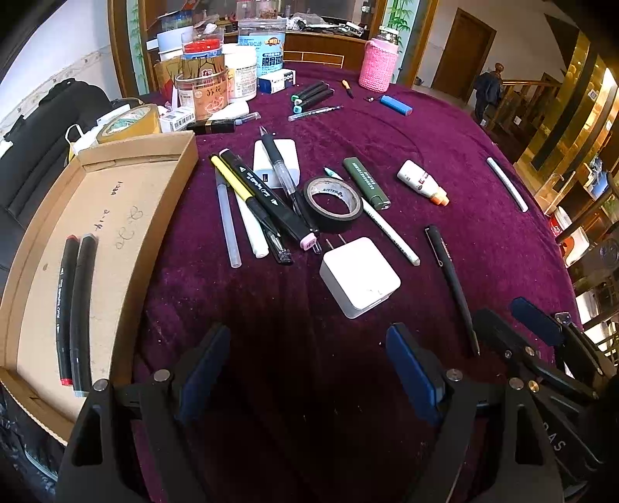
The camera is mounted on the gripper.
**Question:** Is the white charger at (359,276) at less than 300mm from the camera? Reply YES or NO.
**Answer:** YES

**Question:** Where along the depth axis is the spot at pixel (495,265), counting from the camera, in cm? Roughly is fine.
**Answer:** 22cm

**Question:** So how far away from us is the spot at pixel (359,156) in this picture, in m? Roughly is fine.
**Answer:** 0.29m

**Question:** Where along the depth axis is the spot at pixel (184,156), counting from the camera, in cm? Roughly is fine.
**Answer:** 19cm

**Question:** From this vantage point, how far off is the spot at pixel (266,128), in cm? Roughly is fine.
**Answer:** 30cm

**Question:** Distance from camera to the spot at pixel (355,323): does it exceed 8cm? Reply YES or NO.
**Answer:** YES

